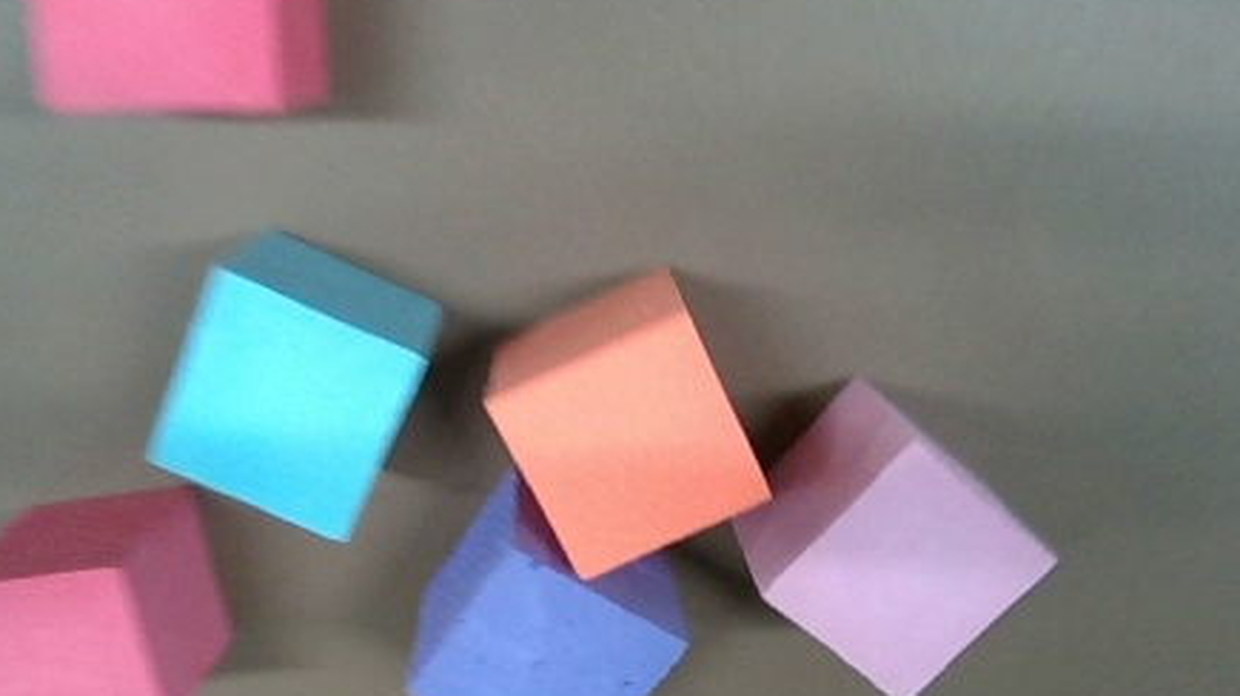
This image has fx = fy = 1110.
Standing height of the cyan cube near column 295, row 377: 5.9 cm.
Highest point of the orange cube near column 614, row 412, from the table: 6.2 cm.
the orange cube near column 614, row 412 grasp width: 5.7 cm.
